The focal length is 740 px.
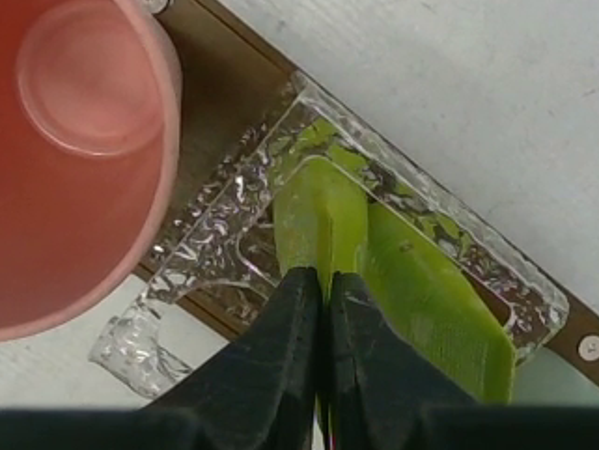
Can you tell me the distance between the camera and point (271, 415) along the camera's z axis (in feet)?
0.253

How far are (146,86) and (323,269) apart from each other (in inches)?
6.05

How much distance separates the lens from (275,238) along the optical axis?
0.186 meters

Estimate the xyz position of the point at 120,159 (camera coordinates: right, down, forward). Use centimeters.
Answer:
(-6.5, -2.4, 26.9)

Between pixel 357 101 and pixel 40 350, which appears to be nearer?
pixel 357 101

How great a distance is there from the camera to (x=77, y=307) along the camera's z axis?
0.153 metres

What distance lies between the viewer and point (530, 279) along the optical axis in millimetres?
207

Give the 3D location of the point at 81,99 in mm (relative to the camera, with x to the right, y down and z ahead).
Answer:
(-79, -46, 270)

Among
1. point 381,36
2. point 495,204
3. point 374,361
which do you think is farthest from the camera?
point 495,204

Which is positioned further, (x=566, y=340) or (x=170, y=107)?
(x=566, y=340)

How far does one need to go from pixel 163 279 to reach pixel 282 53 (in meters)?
0.124

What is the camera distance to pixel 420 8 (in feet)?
0.944

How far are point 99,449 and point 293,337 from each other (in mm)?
73

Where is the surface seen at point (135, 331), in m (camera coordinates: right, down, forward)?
(-0.045, 0.029, 0.207)

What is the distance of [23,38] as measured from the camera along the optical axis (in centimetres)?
25.9

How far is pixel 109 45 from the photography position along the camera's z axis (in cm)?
26.5

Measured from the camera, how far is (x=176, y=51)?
0.869 feet

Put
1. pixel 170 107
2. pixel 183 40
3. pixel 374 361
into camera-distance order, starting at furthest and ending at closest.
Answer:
pixel 183 40
pixel 170 107
pixel 374 361

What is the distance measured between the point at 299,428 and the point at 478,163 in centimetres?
23.0

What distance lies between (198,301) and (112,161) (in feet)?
0.283

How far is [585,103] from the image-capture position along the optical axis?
0.301 meters

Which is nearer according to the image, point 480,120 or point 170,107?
point 170,107

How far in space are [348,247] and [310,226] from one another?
0.034ft
